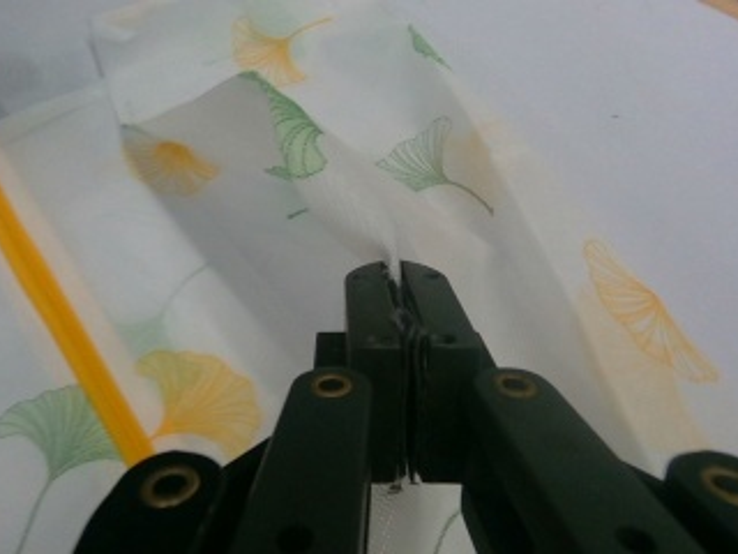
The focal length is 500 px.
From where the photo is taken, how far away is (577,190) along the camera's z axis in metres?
0.242

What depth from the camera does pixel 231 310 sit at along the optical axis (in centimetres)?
20.0

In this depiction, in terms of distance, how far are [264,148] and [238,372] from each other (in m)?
0.114

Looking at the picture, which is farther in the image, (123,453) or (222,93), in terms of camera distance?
(222,93)

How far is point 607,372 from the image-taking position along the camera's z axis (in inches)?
7.64

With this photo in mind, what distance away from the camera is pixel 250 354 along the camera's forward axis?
191 mm

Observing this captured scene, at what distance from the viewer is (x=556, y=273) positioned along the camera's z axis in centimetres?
21.6

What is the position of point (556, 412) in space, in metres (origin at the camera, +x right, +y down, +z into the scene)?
(0.026, 0.019, 0.070)

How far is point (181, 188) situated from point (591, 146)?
0.205m

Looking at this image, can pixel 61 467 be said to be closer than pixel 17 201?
Yes

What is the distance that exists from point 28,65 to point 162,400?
225mm

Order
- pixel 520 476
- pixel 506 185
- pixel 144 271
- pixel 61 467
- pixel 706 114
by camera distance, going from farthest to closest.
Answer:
pixel 706 114 → pixel 506 185 → pixel 144 271 → pixel 61 467 → pixel 520 476

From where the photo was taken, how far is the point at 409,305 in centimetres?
10.6

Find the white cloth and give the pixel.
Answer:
(370, 220)

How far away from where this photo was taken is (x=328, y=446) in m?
0.063

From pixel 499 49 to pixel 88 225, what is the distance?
0.796 ft

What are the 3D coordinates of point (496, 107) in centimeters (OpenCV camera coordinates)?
(6.8, -9.1, 27.0)

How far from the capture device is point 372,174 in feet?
0.781
